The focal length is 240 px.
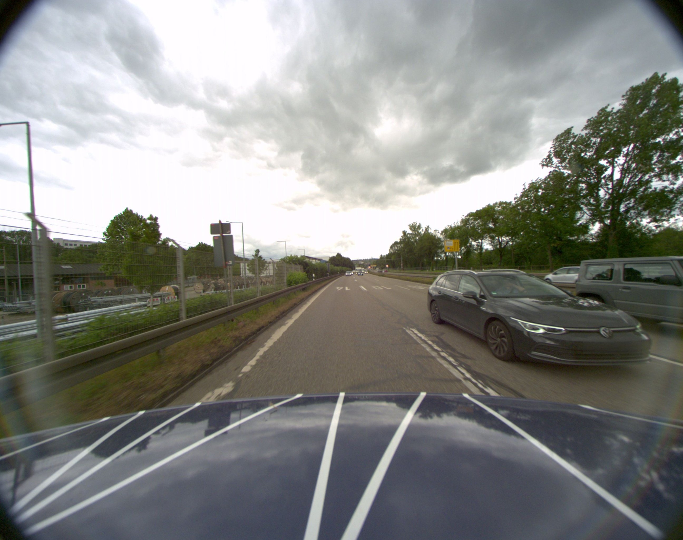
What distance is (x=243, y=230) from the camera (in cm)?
2962

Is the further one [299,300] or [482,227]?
[482,227]

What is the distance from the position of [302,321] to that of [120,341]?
4.50 metres

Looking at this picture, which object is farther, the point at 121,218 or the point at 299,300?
the point at 121,218

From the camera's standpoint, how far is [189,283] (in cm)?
597

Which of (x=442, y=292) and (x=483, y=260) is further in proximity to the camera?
(x=483, y=260)

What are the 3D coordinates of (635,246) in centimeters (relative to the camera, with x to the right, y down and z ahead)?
(3647, -322, 2989)

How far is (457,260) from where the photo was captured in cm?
7059

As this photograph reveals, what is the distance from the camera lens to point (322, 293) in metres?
17.6

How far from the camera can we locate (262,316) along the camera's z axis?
7.80m

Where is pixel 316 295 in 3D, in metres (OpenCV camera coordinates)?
(-1.84, 1.55, 16.47)

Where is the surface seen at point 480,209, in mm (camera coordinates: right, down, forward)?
(30993, -14296, 54061)

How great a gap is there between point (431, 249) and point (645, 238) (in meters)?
41.1

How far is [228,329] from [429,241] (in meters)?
67.8

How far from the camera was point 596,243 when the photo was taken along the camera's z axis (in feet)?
109

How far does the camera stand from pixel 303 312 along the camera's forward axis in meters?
9.73

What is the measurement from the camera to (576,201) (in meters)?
28.3

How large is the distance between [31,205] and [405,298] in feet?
56.2

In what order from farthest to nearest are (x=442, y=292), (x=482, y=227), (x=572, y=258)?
(x=482, y=227), (x=572, y=258), (x=442, y=292)

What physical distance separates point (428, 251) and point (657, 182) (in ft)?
142

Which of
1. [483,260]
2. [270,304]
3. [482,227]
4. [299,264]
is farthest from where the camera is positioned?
[483,260]

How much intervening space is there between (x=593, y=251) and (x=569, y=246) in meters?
5.52

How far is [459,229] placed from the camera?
5817cm
